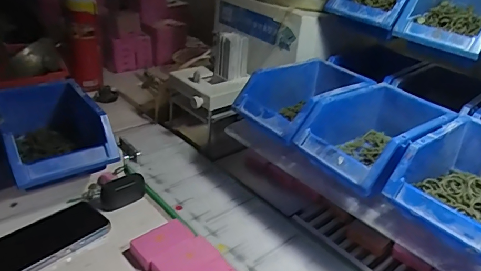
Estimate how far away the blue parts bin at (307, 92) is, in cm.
61.1
